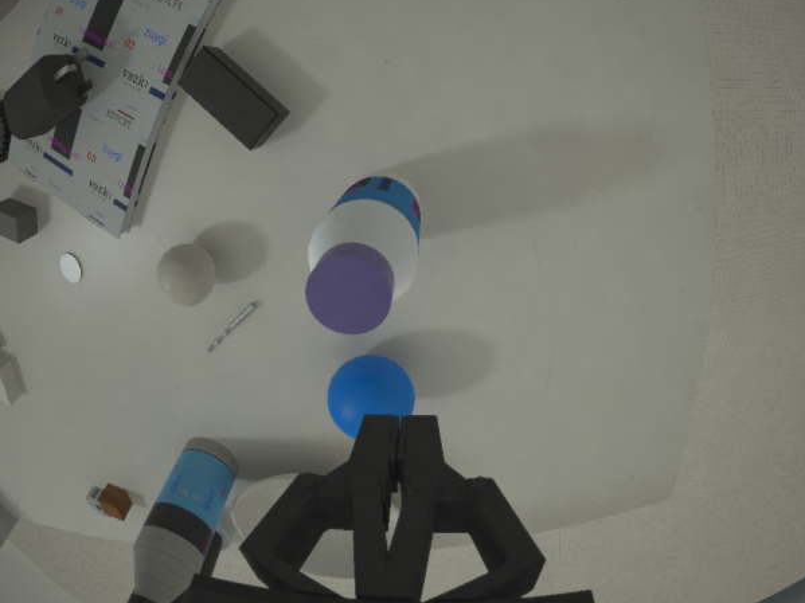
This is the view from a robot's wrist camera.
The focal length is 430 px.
Between the block near (18, 220) and the charger, my fingertips are closest to the charger.
Between the bottle near (364, 254) and the drill bit, my fingertips are closest to the bottle.
Between the ball near (186, 275) and the bottle near (180, 528), my fingertips are closest to the ball.
Between the block near (233, 97) and the ball near (368, 391), my fingertips are closest to the ball.
Between the spot at pixel (277, 439) and the spot at pixel (51, 172), my fingertips are closest to the spot at pixel (277, 439).
The remaining forward travel before the fingers are even with the spot at pixel (260, 51) is 0.139 m.
